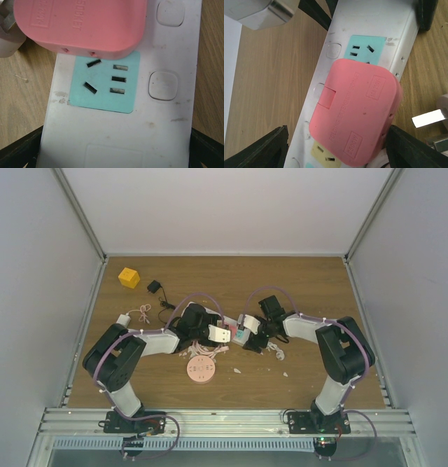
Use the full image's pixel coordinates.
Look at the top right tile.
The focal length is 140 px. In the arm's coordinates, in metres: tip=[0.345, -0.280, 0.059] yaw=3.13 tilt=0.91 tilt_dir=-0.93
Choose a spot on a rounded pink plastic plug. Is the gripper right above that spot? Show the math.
Rounded pink plastic plug: at (355, 112)
Spot straight below the gripper: (336, 134)
Error right in the image ~ 0.016 m
Error up in the image ~ 0.015 m
Image right, in the arm's axes = (cos(yaw), sin(yaw)) = (cos(3.13), sin(3.13)) = (-1.000, 0.012)
Image up, in the arm's axes = (-sin(yaw), cos(yaw)) = (-0.012, -1.000)
Move = error right * image right + error up * image up = 0.016 * (-1.000, 0.012) + 0.015 * (-0.012, -1.000) = (-0.016, -0.015) m
New position = tip + move = (0.345, -0.280) + (-0.016, -0.015) = (0.329, -0.295) m
Distance to move = sqrt((-0.016)**2 + (-0.015)**2) = 0.022 m
Lined up (within 0.02 m)? 0.022 >= 0.02, so no
